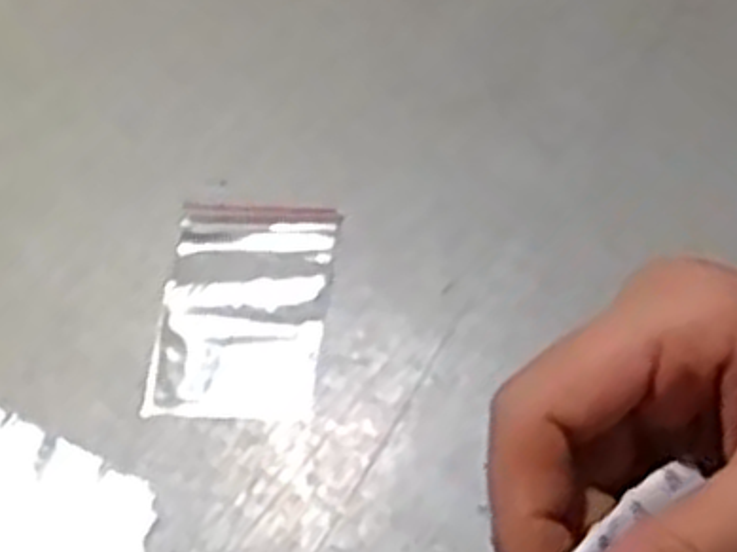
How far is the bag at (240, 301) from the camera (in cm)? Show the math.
Edge pixels: (258, 207), (224, 421)
Real size ≈ 6.6 cm
Apparent size = √((258 − 224)² + (421 − 207)²) = 217 px
Focal length ≈ 1290 px
Depth = focal length × real size / apparent size = 1290 × 6.6 / 217 = 39.2 cm
